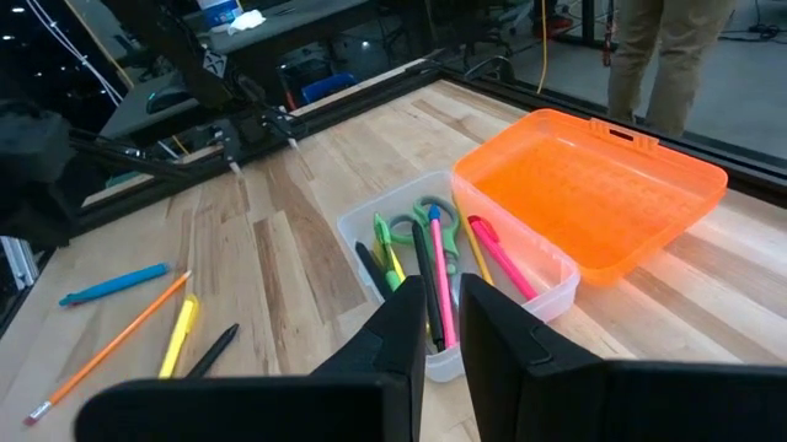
the orange pencil less than 300 millimetres from the end effector fingertips
True or false?

False.

Find the left/right offset of the yellow pen seen at <189, 307> relative to the tips of the gripper. Use millimetres.

Left 226 millimetres.

Give the lateral move that would center the gripper on the black pen seen at <212, 356>. Use millimetres.

Left 175 millimetres.

In the wrist camera's image, what's the vertical gap between the black pen seen at <212, 356> and the gripper's pointing direction? Use millimetres.

Down 175 millimetres.

Tell me whether the yellow pen seen at <189, 307> is above or below the gripper axis in the wrist view, and how far. Use millimetres.

Down 167 millimetres.

How far past the fingertips, in the pointing direction, is the black pen seen at <212, 356>? Use millimetres.

185 millimetres.

